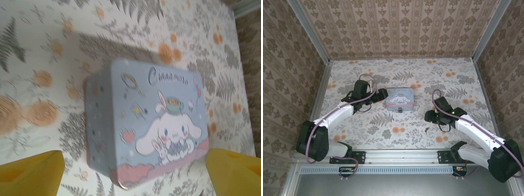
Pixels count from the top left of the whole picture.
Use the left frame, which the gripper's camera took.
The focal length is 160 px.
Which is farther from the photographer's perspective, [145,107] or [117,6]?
[117,6]

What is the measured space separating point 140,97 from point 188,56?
271mm

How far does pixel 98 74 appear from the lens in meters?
0.175

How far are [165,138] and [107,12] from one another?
0.692 ft

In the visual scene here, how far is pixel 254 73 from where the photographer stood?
640mm

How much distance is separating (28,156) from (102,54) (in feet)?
0.522

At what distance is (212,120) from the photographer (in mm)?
419

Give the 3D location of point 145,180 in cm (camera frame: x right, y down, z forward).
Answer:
(1.4, 8.4, 16.1)

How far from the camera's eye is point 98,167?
0.567 ft

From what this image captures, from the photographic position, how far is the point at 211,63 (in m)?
0.462

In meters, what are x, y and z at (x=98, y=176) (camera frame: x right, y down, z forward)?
(-0.044, 0.103, 0.208)

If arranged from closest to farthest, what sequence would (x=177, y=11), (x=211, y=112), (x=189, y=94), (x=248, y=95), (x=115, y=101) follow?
(x=115, y=101) → (x=189, y=94) → (x=177, y=11) → (x=211, y=112) → (x=248, y=95)

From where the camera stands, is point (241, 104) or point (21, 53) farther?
point (241, 104)

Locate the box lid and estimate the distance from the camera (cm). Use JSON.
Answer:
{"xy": [147, 122], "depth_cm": 17.2}

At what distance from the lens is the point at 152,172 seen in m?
0.168

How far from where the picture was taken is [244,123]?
0.571m

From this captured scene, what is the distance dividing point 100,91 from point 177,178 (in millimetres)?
245

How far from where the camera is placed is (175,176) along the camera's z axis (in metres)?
0.301
